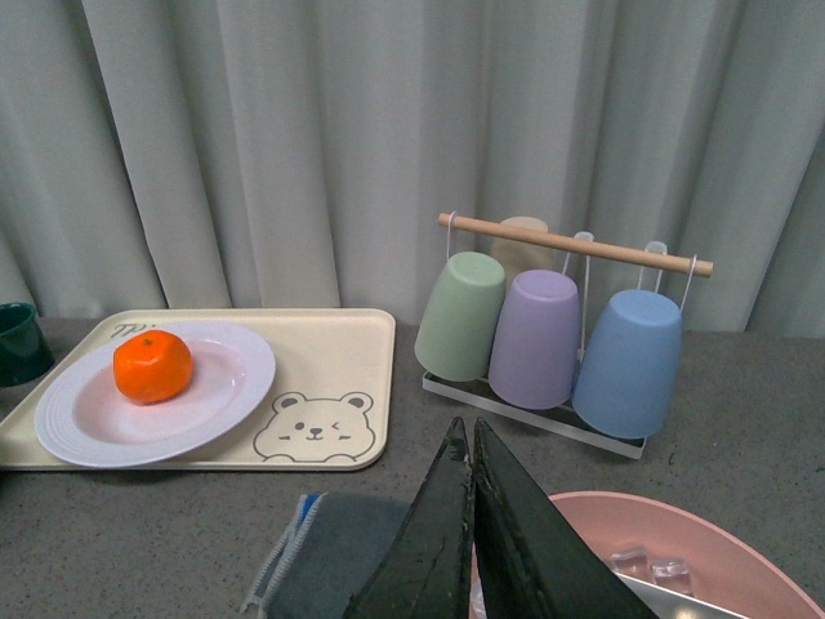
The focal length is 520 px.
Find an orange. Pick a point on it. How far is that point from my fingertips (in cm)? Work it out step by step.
Where the fingertips would meet: pixel (453, 431), depth ≈ 10.0 cm
Orange: pixel (152, 361), depth ≈ 50.7 cm
Ahead = object depth - fingertip depth = 50.7 - 10.0 = 40.7 cm
Right of the fingertips ≈ -26.6 cm
Down from the fingertips ≈ 2.3 cm
Straight-line distance = sqrt(ahead^2 + right^2 + down^2) = sqrt(40.7^2 + (-26.6)^2 + 2.3^2) = 48.7 cm
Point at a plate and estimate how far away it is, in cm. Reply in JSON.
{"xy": [87, 424], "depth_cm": 48.5}
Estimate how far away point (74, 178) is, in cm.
58.2
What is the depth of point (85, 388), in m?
0.519
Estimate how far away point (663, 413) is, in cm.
41.7
